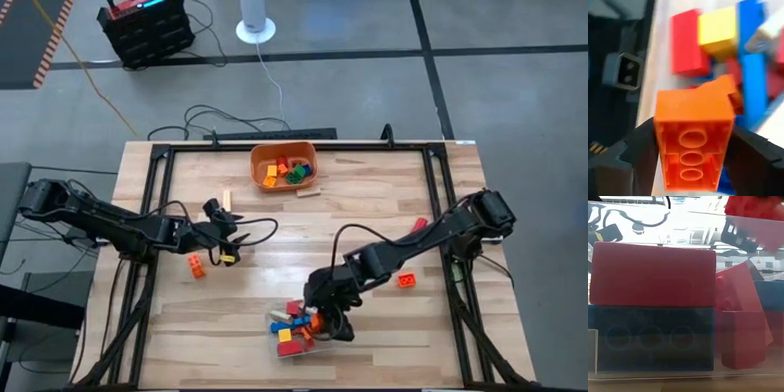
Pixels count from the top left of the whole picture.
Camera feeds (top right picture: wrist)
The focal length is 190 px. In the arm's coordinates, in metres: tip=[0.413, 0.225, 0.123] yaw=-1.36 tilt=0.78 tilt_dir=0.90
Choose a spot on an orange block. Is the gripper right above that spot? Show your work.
Orange block: at (694, 131)
Going straight down, the gripper lands at: (739, 129)
Error right in the picture ≈ 0.015 m (as if seen from straight overhead; perspective puts the point's pixel left of the landing spot)
Error up in the picture ≈ -0.004 m
Picture right, in the arm's axes = (cos(yaw), sin(yaw)) = (cos(-1.36), sin(-1.36)) = (0.209, -0.978)
Picture up, in the arm's axes = (-sin(yaw), cos(yaw)) = (0.978, 0.209)
Move = error right · picture right + error up · picture up = 0.015 · (0.209, -0.978) + (-0.004) · (0.978, 0.209) = (-0.001, -0.016) m
Goal = tip + move = (0.413, 0.225) + (-0.001, -0.016) = (0.412, 0.209) m
Distance to move = √((-0.001)² + (-0.016)²) = 0.016 m
Lined up (within 0.02 m)? 0.016 < 0.02, so yes
